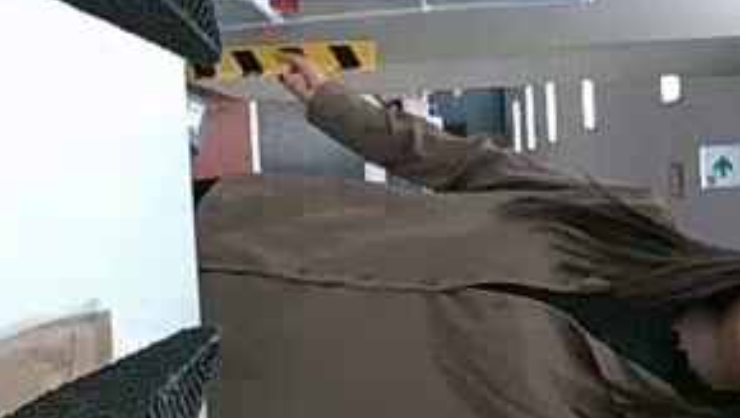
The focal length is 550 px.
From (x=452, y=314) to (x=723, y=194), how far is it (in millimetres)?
3230

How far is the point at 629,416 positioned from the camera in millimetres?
539

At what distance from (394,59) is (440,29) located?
0.208 meters

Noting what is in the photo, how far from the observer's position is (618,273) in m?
0.583

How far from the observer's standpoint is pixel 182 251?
0.576m

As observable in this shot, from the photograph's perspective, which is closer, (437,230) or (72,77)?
(72,77)

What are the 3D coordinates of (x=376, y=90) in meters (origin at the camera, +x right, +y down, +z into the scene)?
(0.038, -0.580, 2.701)

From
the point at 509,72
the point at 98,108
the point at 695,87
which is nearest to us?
the point at 98,108

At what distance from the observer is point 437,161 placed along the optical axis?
823 mm

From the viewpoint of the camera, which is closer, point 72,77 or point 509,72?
point 72,77

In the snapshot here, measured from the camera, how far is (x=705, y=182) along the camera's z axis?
9.095 ft

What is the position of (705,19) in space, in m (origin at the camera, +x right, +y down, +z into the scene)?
(1.233, -0.701, 1.874)

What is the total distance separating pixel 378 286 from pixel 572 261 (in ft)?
0.729

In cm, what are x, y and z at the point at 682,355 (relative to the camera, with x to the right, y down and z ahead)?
(34.2, 16.2, 57.1)

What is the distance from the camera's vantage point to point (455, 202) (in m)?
0.711

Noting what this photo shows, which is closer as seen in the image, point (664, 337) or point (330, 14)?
point (664, 337)

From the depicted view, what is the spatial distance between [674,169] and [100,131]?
4164 mm

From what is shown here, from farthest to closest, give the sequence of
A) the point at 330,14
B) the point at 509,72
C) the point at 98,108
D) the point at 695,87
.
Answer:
the point at 695,87
the point at 509,72
the point at 330,14
the point at 98,108

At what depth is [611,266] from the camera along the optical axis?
1.936 ft

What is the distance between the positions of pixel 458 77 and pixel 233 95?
107.1 cm

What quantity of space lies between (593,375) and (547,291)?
0.323 ft

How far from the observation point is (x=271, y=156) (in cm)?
348.7

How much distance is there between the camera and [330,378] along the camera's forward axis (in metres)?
0.640
